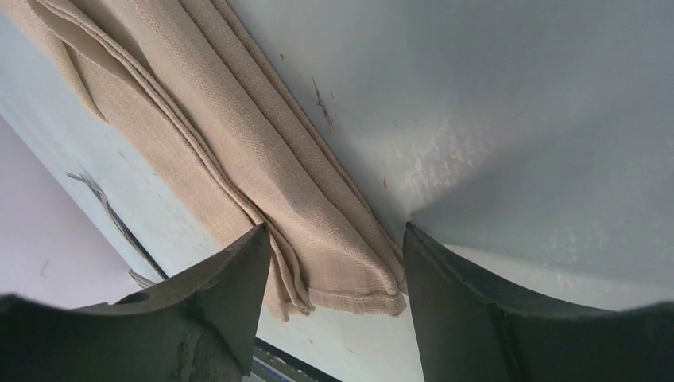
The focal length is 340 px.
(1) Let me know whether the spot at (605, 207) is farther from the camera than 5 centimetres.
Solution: Yes
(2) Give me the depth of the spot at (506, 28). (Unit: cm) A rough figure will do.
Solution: Maybe 9 centimetres.
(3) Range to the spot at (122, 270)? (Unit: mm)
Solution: Depth: 847 millimetres.
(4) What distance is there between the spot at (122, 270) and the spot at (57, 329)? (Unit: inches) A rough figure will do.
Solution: About 38 inches.
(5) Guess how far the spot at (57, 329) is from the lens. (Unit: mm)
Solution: 39 millimetres, roughly.
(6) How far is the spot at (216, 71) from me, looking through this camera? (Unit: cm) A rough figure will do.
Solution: That's 15 centimetres.
